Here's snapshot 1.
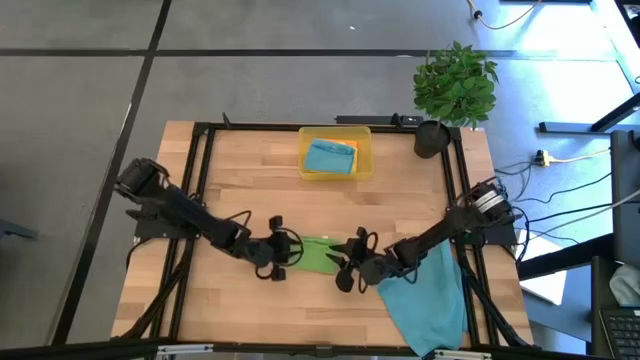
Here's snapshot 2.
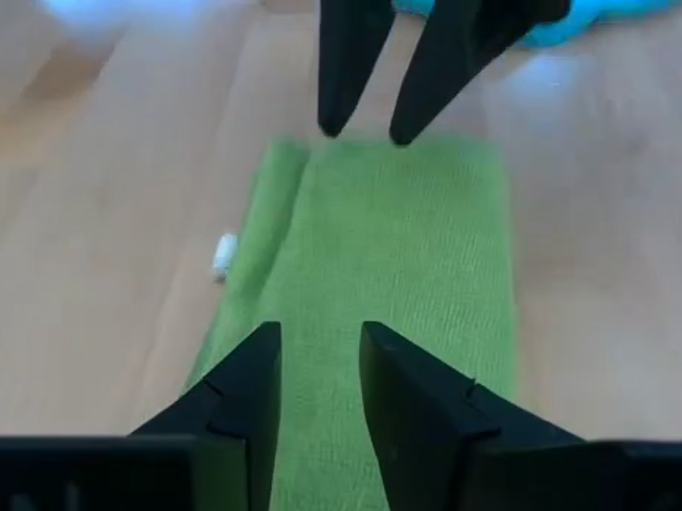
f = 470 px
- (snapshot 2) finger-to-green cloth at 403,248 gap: 10cm
